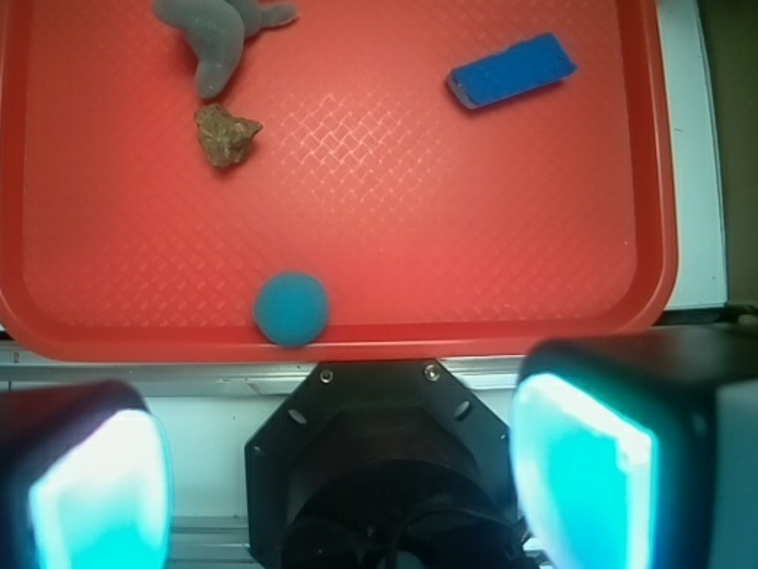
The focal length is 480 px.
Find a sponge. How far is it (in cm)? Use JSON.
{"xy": [512, 69], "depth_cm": 28.1}
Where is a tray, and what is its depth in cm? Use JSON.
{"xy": [93, 251], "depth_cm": 28.5}
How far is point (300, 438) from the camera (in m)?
0.263
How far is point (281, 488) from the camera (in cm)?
25.9
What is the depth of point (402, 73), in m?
0.294
